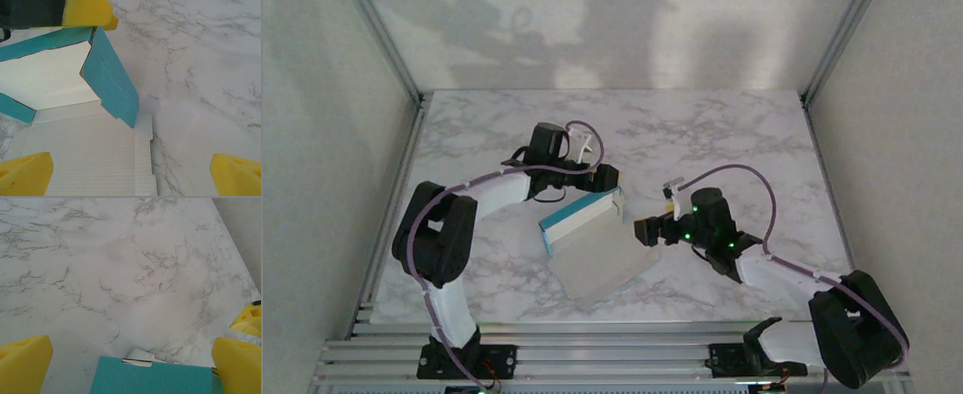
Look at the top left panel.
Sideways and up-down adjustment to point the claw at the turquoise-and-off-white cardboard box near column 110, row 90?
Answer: left 2.1 cm, up 1.5 cm
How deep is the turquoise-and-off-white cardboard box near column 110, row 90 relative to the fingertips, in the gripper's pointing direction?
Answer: 7.5 cm
